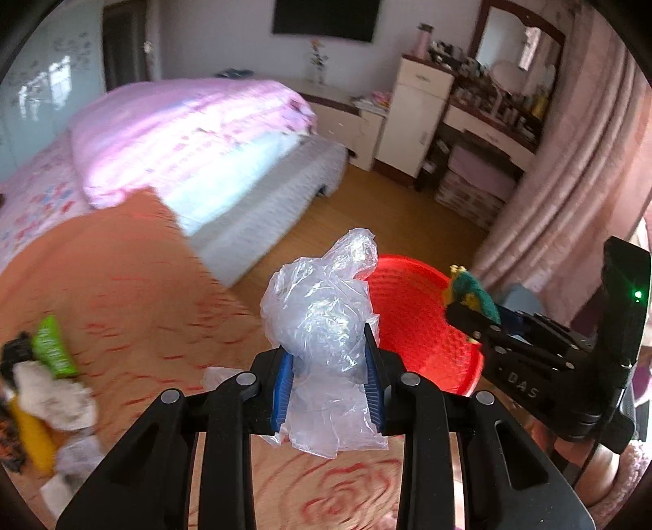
What's the distance between the spot at pixel <129, 279> and the spot at pixel <487, 219> in centimeters? No need to be exact. Don't use digits.
one hundred sixty-two centimetres
The spot at pixel <161, 327> — depth in centimeters? No need to be exact. Don't use digits.
seventeen centimetres
i need the depth for the spot at pixel <487, 219>
Give it in centimeters. No need to be exact. Don't use digits.
one hundred twenty-seven centimetres
